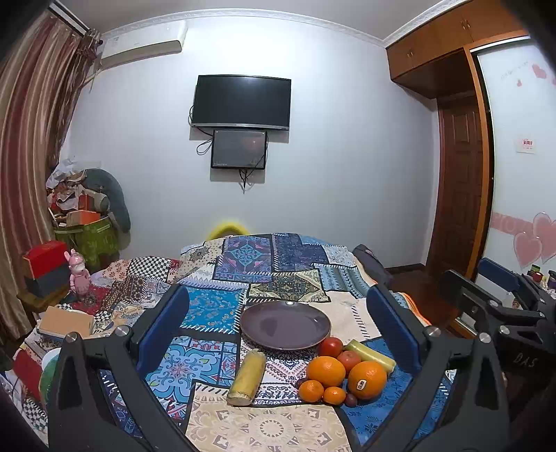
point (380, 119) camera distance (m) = 1.65
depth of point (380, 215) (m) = 1.86
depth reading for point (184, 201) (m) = 1.52
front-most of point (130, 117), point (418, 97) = point (130, 117)
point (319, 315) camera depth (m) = 0.47
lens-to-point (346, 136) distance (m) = 1.63
